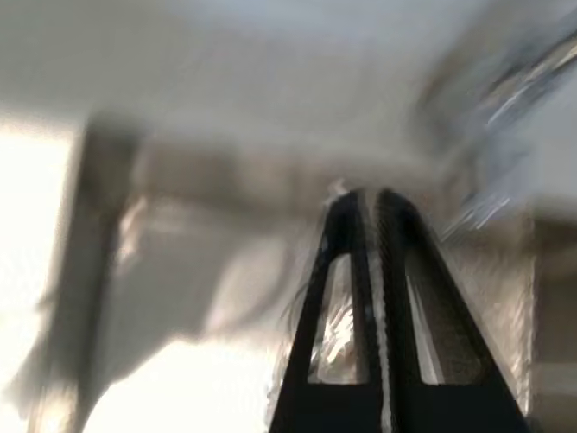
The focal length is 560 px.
<question>Kindly provide the distance between point column 331, row 123 and point column 7, row 379. In meters, please.</question>
<answer>Approximately 0.269 m.</answer>
<question>How much is the distance from point column 225, row 73 to point column 214, row 55, in meters?</question>
<answer>About 0.017 m.</answer>
<question>How much distance separates the camera from point column 225, row 73, in meters?</question>
<answer>Roughly 0.415 m.</answer>
<question>between point column 214, row 55 and point column 7, row 379 which is further from camera</question>
<answer>I'd go with point column 214, row 55.</answer>
<question>How far into the scene is point column 331, row 123, counting from the camera, in meters?</question>
<answer>Its depth is about 0.421 m.</answer>
<question>Estimate how far from the lens point column 138, row 53 is. In meters, please.</question>
<answer>0.405 m.</answer>
<question>Camera distance of point column 378, row 118, in meters?</question>
<answer>Point column 378, row 118 sits about 0.434 m away.</answer>
